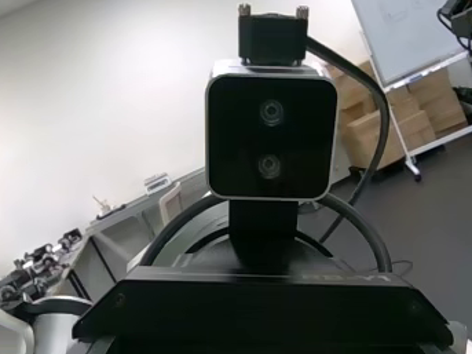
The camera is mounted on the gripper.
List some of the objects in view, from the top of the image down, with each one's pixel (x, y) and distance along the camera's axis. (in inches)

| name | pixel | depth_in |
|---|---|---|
| cardboard box | [434, 92] | 185.0 |
| cardboard box | [361, 137] | 183.0 |

